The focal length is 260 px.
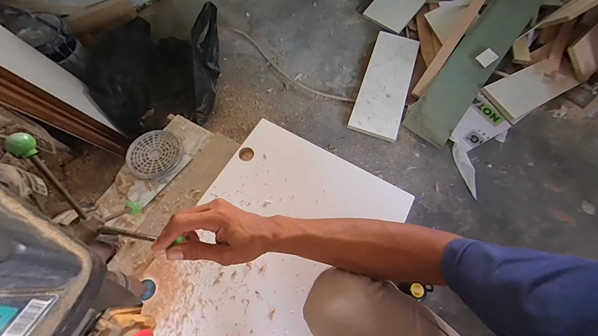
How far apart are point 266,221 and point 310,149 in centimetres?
26.6

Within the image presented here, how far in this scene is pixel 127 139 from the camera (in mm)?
827

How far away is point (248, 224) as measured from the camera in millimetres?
337

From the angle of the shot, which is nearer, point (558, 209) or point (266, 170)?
point (266, 170)

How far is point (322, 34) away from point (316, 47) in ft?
0.255

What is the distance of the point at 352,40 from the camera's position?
1.093m

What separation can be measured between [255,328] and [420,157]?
2.351ft

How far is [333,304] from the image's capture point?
0.326m

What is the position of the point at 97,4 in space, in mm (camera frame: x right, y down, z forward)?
(-727, -590, 954)

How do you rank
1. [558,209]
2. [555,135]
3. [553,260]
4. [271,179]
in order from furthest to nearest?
[555,135] > [558,209] > [271,179] > [553,260]

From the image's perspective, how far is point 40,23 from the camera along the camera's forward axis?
2.560 ft

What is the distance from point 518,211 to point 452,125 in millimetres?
331

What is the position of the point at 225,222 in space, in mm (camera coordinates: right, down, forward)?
(-88, 65, 315)

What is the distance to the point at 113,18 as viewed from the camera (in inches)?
39.88

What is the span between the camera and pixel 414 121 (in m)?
0.913

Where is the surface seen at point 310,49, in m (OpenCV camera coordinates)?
(0.045, -0.485, 1.081)

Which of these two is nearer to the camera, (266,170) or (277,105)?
(266,170)

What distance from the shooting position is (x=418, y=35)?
110.9cm

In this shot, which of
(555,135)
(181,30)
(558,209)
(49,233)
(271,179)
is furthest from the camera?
(181,30)

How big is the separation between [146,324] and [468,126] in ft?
3.297

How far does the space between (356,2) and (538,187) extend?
1.010 metres

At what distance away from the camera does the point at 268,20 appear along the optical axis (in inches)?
44.60

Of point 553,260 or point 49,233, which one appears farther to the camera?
point 553,260
